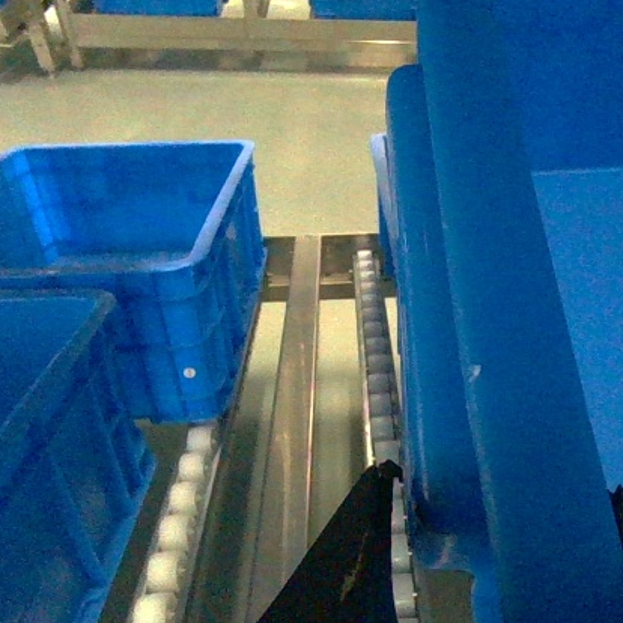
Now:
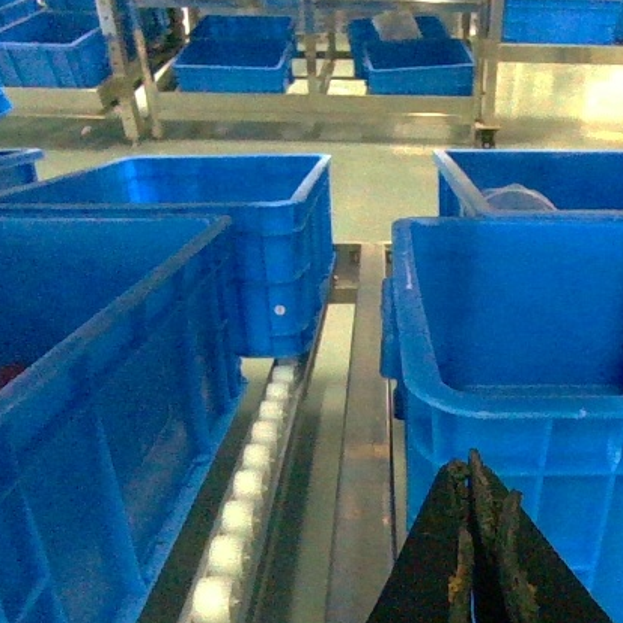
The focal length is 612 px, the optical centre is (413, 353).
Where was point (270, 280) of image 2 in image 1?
[174, 345]
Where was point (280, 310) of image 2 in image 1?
[190, 373]
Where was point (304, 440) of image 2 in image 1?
[224, 517]
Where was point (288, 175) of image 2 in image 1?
[209, 165]
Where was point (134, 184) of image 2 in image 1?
[30, 180]
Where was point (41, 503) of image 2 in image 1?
out of view
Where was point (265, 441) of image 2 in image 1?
[174, 544]
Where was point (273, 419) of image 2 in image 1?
[184, 508]
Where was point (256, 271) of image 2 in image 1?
[157, 336]
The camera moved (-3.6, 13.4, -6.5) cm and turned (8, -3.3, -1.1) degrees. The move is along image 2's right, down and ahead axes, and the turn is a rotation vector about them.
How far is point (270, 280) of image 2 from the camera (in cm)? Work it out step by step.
In image 1: (174, 345)
Lens distortion: small
Without the rotation = (174, 345) rotated by (-8, 3.3, 1.1) degrees = (212, 426)
Shift in y = 426 - 280 = 146 px
Pixels from centre = 426 - 353 = 73 px
Depth = (focal length * move down - pixels from centre * move ahead) / shift = (612 * 13.4 - 73 * (-6.5)) / 146 = (8200.8 - (-474.5)) / 146 = 8675.3 / 146 = 59.4 cm
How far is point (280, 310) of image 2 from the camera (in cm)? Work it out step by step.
In image 1: (190, 373)
Lens distortion: small
Without the rotation = (190, 373) rotated by (-8, 3.3, 1.1) degrees = (225, 454)
Shift in y = 454 - 310 = 144 px
Pixels from centre = 454 - 353 = 101 px
Depth = (focal length * move down - pixels from centre * move ahead) / shift = (612 * 13.4 - 101 * (-6.5)) / 144 = (8200.8 - (-656.5)) / 144 = 8857.3 / 144 = 61.5 cm
